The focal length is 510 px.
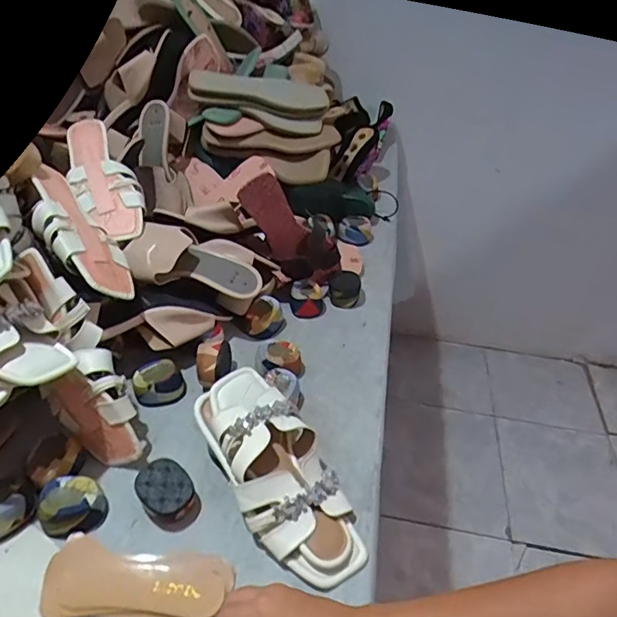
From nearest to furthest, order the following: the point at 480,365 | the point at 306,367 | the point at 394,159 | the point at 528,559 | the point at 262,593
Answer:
the point at 262,593 → the point at 306,367 → the point at 394,159 → the point at 528,559 → the point at 480,365

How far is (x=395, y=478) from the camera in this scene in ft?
4.63

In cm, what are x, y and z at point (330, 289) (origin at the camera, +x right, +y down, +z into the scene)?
(3.4, -3.0, 79.8)

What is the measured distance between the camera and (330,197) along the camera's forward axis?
35.87 inches

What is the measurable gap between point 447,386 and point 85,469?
129.0 cm

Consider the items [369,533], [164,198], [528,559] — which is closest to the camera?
[369,533]

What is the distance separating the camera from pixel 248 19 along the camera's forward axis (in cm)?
92.8

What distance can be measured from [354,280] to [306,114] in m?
0.28

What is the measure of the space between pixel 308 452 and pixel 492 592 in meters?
0.24

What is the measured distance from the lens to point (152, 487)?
1.709 feet

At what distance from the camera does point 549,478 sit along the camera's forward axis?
1462 mm

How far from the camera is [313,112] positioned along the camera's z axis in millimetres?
825

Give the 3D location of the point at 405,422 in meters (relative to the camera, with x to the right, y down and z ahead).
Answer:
(0.291, 0.342, 1.517)

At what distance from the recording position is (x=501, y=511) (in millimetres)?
1394

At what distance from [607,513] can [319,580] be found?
123.4 centimetres

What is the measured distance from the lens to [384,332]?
757 millimetres

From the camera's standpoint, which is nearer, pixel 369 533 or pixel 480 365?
pixel 369 533

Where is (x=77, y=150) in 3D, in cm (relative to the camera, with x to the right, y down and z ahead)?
(-32.3, -22.2, 70.9)

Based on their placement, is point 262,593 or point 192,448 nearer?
point 262,593

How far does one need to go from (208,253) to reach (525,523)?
119.4cm

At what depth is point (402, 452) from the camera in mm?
1474

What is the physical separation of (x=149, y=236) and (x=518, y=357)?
146.5 centimetres

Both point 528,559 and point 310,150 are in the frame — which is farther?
point 528,559
